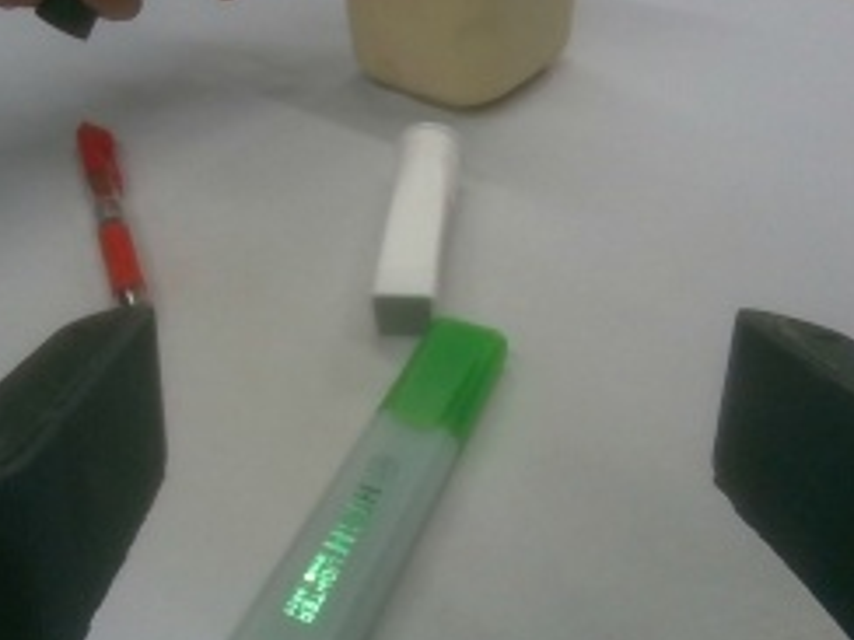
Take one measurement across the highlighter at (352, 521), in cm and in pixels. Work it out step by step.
True size ≈ 2.4 cm
Opposite edges: (318, 503), (411, 551)
Size in pixels = √((411 − 318)² + (551 − 503)²) = 105 px
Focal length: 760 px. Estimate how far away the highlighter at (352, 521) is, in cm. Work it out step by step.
Depth = focal length × true size / size in pixels = 760 × 2.4 / 105 = 17.4 cm
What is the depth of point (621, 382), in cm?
21.8
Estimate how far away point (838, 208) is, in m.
0.27
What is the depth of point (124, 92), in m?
0.38
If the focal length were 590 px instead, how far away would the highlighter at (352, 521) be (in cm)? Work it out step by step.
Depth = focal length × true size / size in pixels = 590 × 2.4 / 105 = 13.5 cm
